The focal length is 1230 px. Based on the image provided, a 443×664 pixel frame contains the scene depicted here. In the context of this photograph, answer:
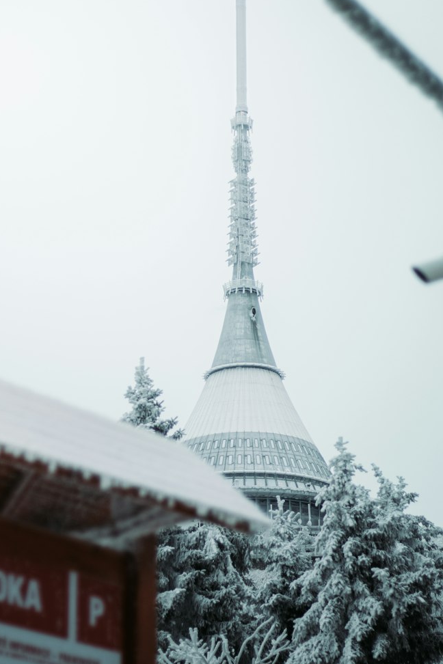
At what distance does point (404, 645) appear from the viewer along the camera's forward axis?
22.1 m

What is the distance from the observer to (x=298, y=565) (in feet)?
86.0

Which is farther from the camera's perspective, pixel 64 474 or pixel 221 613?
pixel 221 613

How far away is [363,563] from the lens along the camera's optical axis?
22552mm

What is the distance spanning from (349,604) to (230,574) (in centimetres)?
613

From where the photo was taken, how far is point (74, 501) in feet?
19.0

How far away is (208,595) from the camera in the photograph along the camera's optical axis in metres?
27.6

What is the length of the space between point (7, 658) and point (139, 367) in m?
23.7

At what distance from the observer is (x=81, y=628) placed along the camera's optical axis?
5.90 meters

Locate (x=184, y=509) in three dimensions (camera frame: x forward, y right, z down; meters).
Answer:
(5.80, -0.17, 0.84)

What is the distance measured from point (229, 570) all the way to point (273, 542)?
7.86 feet

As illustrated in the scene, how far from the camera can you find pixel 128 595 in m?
6.11

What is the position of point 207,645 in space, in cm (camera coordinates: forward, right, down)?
(2694, -30, 685)

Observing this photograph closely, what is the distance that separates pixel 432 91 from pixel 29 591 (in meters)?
2.91

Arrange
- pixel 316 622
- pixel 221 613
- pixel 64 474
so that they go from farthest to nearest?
1. pixel 221 613
2. pixel 316 622
3. pixel 64 474

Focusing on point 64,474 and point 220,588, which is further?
point 220,588

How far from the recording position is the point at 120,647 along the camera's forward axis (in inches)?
237

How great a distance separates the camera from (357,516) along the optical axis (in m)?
23.1

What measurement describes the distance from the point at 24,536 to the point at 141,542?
65cm

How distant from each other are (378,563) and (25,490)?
59.0 feet

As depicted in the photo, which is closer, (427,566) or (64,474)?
(64,474)

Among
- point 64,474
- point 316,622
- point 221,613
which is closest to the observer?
point 64,474

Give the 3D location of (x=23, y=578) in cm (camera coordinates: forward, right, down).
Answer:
(573, -91, 114)
